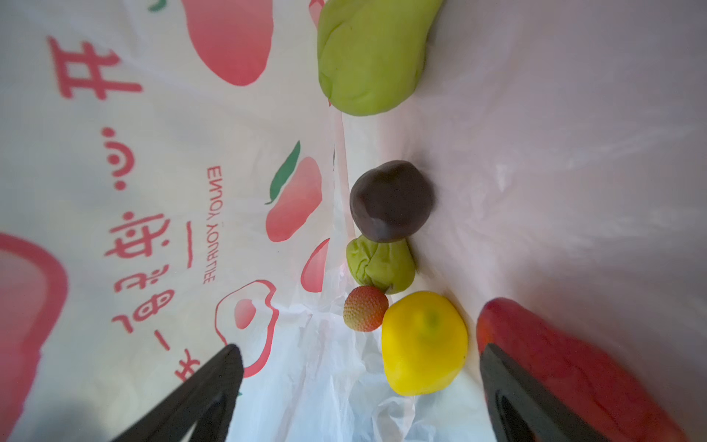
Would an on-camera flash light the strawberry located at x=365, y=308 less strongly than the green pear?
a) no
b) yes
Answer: b) yes
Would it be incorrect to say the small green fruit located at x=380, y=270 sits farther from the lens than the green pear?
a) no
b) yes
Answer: a) no
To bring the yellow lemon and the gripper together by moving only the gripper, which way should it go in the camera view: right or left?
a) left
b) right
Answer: b) right
